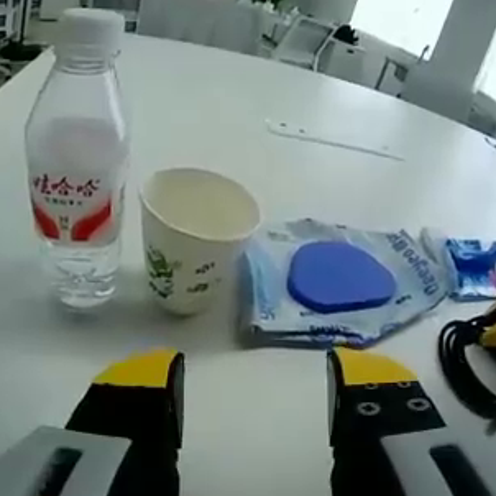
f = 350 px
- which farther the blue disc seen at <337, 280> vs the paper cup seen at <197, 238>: The blue disc.
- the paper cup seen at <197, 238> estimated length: 9cm.
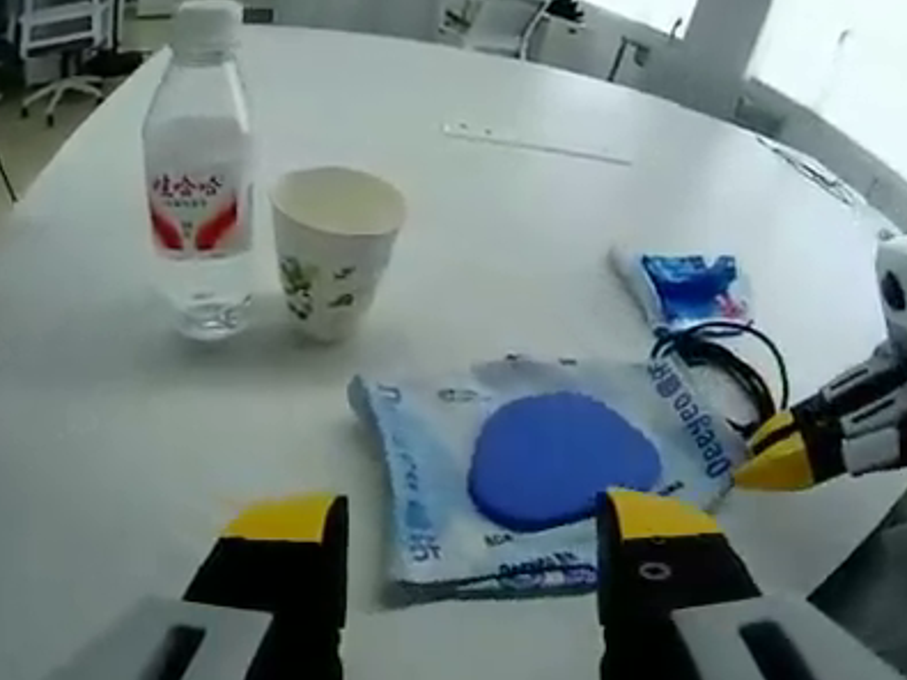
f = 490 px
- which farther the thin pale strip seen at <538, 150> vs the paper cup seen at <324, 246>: The thin pale strip.
